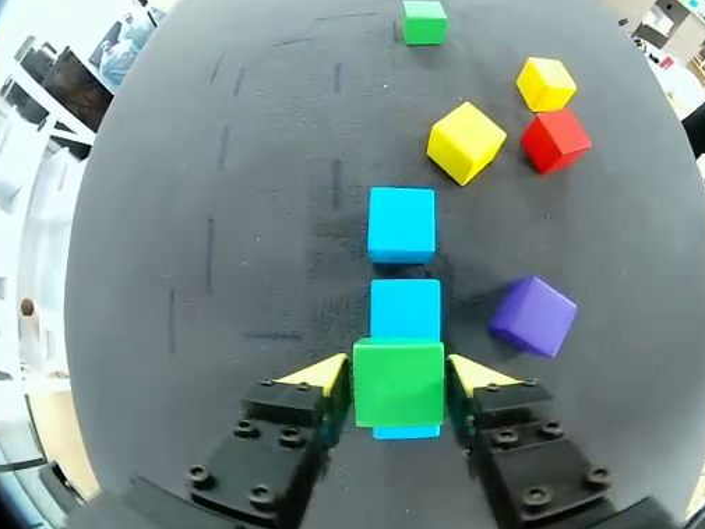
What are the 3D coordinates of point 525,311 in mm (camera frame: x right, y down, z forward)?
(78, 23, 116)

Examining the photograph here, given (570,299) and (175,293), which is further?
(175,293)

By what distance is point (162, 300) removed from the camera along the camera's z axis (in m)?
0.17

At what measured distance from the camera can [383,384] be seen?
0.09 m

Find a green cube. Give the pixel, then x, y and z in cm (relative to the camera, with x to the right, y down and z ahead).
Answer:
[398, 383], at (1.4, 3.9, 9.1)

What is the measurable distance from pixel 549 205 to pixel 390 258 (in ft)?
0.36

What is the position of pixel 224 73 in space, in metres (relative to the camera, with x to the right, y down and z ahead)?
(-0.123, -0.165, 0.204)

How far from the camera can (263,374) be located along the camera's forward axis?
0.514 feet

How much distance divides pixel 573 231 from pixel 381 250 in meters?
0.13

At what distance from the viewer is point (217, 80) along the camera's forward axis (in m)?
0.20

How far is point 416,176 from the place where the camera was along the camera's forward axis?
0.541 feet

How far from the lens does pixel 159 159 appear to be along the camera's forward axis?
195mm

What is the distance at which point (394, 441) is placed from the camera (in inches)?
5.58

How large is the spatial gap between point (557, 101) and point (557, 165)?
0.188 ft

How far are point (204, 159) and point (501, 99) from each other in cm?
22.2

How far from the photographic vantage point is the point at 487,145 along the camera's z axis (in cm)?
13.2

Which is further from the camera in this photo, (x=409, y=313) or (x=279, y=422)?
(x=409, y=313)

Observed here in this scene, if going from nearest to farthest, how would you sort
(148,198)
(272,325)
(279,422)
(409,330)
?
(279,422)
(409,330)
(272,325)
(148,198)
